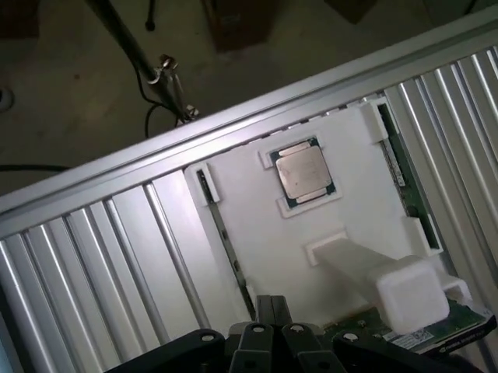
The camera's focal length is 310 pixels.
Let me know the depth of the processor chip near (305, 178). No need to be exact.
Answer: Approximately 27 centimetres.
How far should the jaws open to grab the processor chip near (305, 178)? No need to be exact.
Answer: About 4 centimetres across.
